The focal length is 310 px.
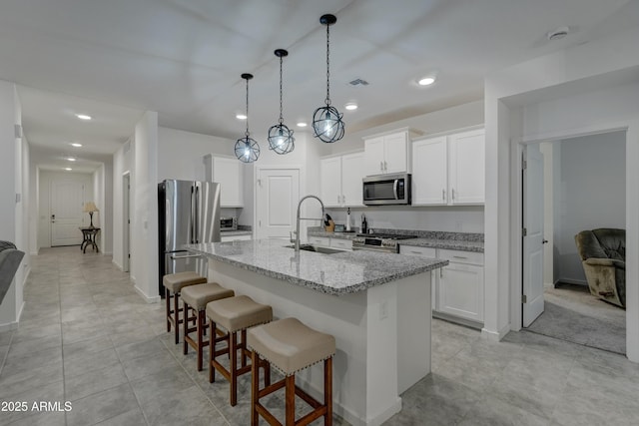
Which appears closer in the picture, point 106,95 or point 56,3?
point 56,3

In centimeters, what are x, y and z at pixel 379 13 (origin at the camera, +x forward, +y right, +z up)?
(214, 42, 139)

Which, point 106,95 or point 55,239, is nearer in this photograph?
point 106,95

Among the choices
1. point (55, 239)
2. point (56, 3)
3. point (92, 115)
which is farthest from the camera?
point (55, 239)

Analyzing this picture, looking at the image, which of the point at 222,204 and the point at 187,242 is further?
the point at 222,204

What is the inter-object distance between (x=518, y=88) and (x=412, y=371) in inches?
106

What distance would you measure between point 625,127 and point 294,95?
125 inches

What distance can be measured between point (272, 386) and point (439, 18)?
8.87 feet

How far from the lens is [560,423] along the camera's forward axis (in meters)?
1.87

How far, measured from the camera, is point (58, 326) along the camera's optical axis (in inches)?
134

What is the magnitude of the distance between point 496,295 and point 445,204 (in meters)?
1.21

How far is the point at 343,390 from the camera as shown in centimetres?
190

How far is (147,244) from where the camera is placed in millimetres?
4309

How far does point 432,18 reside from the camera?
86.4 inches

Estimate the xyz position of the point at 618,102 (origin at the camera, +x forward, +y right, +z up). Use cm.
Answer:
(265, 257, 95)

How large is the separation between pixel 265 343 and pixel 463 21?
255 cm

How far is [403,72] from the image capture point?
3068 millimetres

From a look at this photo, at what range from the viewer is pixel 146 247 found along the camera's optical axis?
435 cm

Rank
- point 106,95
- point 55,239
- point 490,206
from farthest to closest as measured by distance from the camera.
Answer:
point 55,239 → point 106,95 → point 490,206

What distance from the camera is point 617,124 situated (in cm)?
265

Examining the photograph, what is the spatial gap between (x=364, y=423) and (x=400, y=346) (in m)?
0.54

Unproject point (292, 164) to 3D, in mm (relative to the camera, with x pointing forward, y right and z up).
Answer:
(5395, -481, 857)

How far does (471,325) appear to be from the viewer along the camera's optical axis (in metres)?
3.36
